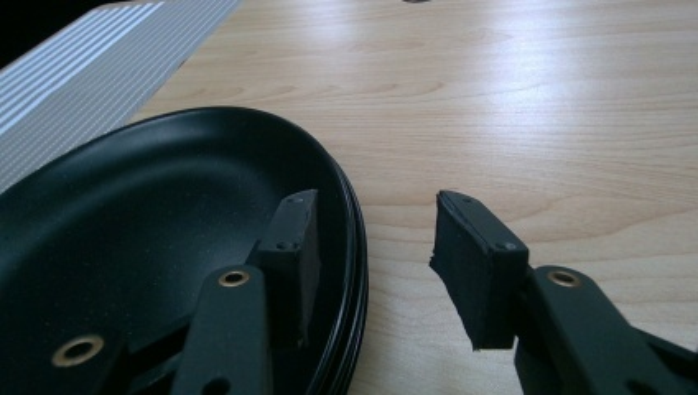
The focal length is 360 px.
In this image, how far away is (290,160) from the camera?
18.5 centimetres

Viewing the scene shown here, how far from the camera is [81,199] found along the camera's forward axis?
0.21m

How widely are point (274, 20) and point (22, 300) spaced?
33.4 cm

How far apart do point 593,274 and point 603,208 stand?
0.120 ft

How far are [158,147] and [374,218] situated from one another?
0.14 metres

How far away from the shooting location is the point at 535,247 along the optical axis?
16.2 cm

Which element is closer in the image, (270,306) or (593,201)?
(270,306)

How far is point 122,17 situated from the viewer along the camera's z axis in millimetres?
514

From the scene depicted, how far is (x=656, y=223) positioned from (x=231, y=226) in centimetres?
20.1

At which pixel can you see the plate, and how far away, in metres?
[148, 214], 0.203 metres

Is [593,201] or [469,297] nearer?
[469,297]

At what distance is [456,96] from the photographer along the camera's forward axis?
24.1 cm

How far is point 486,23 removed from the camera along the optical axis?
29.1 cm

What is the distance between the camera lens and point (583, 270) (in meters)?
0.15

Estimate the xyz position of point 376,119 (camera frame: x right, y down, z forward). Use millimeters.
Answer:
(19, -53, 244)

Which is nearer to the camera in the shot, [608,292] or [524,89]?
[608,292]

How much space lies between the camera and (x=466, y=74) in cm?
25.3

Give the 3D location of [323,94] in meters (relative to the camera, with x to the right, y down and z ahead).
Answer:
(-0.019, -0.079, 0.276)
